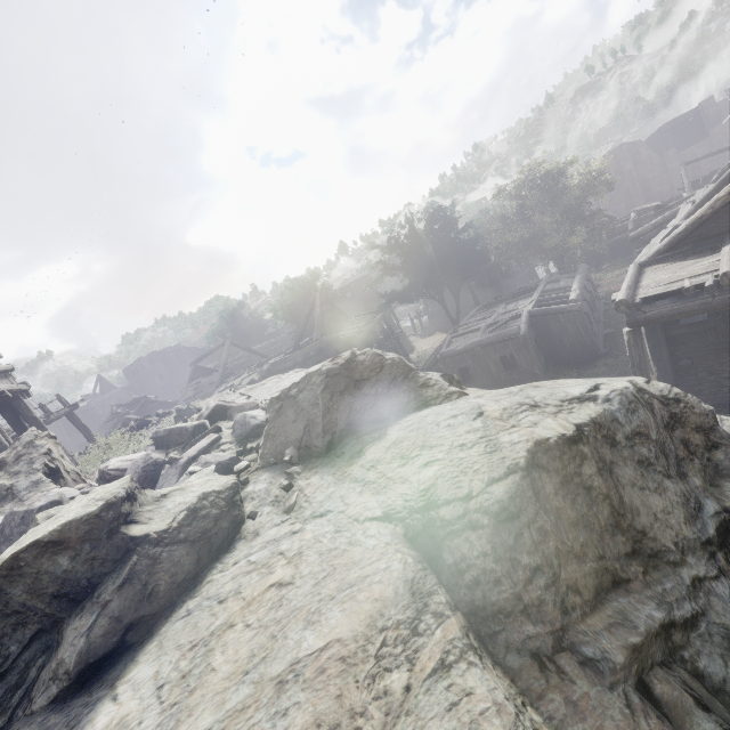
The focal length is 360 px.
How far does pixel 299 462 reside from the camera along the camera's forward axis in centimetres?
287

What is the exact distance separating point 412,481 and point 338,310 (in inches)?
1153

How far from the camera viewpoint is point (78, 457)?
1581 cm

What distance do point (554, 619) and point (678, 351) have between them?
543 inches

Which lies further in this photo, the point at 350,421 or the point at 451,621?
the point at 350,421

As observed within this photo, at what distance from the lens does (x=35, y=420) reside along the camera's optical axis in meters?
10.5

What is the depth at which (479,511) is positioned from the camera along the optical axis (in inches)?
61.9

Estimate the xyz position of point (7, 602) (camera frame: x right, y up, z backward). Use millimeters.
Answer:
(-1724, -1147, -1760)

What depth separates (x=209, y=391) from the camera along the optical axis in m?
28.1

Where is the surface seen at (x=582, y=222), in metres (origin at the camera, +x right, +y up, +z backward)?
(16.92, 11.06, -28.42)

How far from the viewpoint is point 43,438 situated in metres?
6.03

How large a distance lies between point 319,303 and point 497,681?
27.1 m

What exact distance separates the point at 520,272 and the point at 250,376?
3130 centimetres

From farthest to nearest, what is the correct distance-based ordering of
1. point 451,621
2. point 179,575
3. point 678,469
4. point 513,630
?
point 678,469 > point 179,575 > point 513,630 > point 451,621

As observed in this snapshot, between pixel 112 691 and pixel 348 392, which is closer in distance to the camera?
pixel 112 691

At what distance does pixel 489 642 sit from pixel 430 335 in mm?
41076

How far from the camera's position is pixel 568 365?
1845 centimetres

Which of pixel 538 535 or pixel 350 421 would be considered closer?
pixel 538 535

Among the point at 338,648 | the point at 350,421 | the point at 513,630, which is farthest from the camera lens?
the point at 350,421

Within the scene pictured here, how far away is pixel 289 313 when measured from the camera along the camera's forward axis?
41.2 metres

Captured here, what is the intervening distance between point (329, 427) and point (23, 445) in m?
6.08

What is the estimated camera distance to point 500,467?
167 cm

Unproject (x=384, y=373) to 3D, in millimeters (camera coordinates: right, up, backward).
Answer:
(174, -74, -3176)
